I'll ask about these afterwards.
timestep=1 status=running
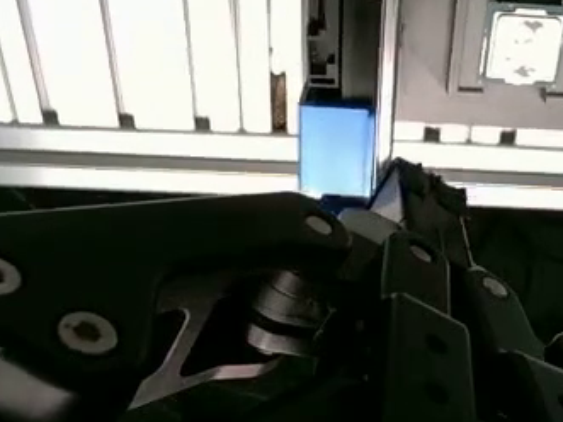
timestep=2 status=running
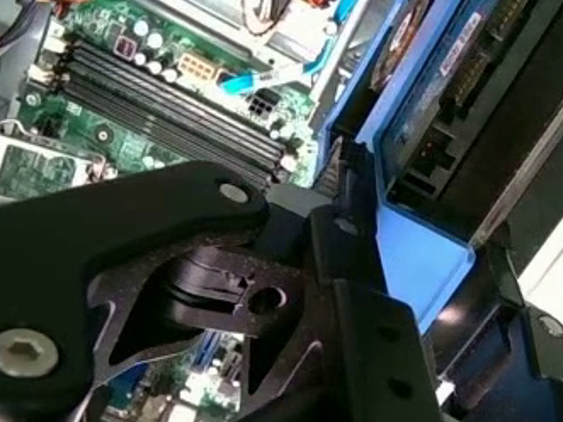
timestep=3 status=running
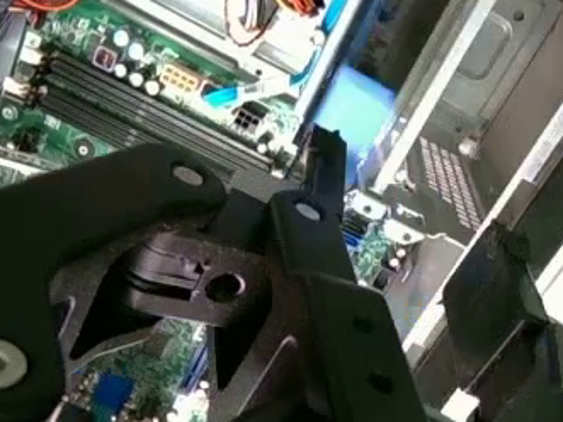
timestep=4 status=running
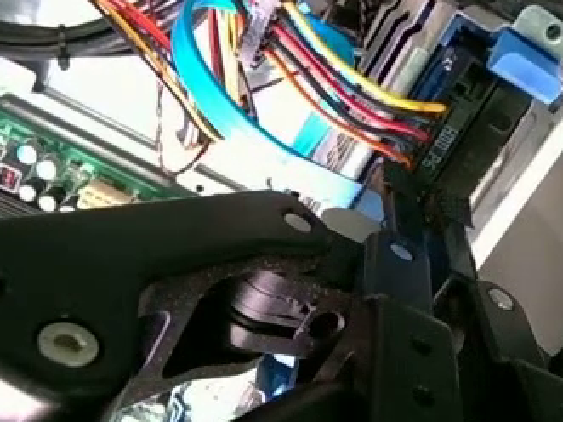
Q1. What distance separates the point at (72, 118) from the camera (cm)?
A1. 31.3 centimeters.

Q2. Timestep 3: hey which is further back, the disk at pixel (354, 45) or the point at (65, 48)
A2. The point at (65, 48).

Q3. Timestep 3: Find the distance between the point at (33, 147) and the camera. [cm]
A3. 40.9 centimeters.

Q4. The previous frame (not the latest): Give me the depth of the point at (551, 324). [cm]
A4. 11.7 centimeters.

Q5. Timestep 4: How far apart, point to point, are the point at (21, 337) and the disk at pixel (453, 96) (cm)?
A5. 11.5 centimeters.

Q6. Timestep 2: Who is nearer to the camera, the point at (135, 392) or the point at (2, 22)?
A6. The point at (2, 22).

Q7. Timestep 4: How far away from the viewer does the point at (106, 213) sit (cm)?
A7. 9.4 centimeters.

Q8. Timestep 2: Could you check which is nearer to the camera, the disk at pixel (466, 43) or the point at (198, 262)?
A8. The point at (198, 262).

